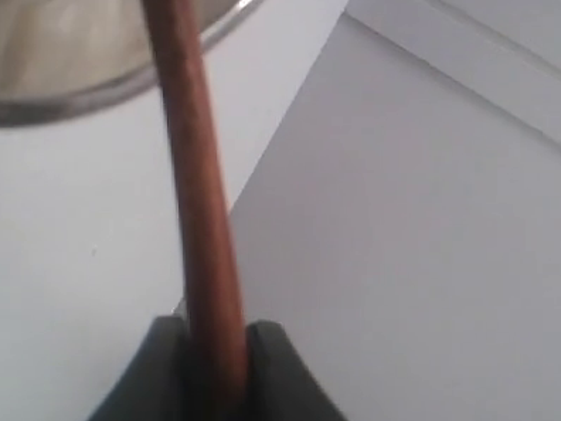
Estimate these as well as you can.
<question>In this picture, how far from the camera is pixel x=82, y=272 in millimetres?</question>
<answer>285</answer>
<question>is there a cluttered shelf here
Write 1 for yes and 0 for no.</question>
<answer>0</answer>
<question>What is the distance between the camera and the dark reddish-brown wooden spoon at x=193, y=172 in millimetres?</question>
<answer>98</answer>
